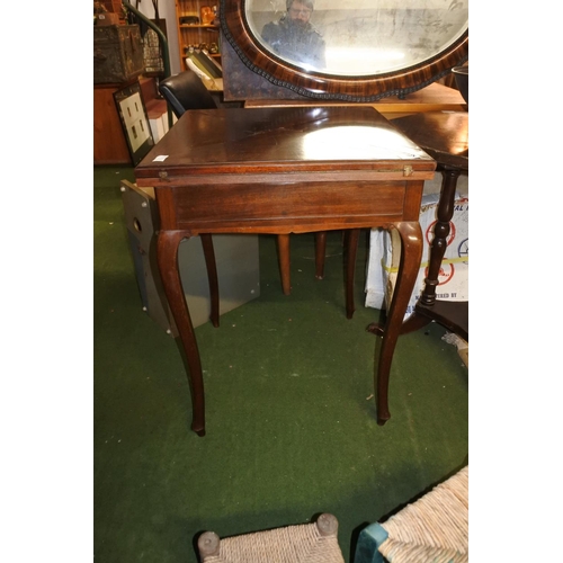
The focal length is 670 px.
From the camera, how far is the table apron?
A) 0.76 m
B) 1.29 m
B)
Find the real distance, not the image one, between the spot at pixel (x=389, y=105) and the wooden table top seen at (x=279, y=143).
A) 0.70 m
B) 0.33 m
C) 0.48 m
A)
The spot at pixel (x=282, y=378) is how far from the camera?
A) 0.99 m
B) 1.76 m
B)
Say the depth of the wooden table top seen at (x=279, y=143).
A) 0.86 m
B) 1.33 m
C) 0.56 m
B)
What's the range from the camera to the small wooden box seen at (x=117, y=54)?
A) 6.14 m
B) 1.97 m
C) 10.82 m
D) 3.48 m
D)
